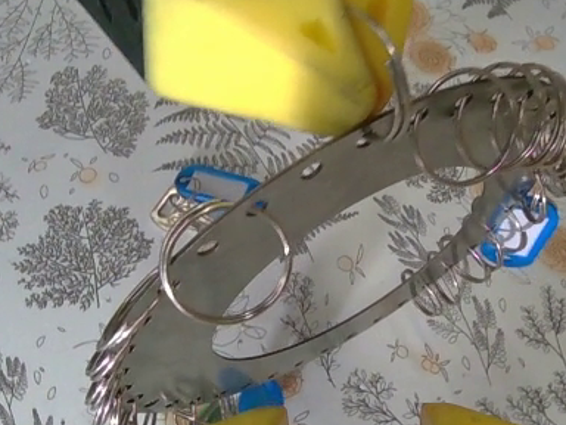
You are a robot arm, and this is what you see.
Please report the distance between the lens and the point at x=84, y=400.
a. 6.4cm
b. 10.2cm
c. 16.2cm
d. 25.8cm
d. 25.8cm
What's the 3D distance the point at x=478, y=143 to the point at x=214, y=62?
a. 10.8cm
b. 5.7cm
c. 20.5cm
b. 5.7cm
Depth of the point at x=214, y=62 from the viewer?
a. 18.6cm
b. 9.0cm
b. 9.0cm
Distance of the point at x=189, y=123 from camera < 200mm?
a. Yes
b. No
b. No
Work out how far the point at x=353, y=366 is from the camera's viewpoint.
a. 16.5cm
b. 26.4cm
b. 26.4cm
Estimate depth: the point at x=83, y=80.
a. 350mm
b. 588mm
a. 350mm
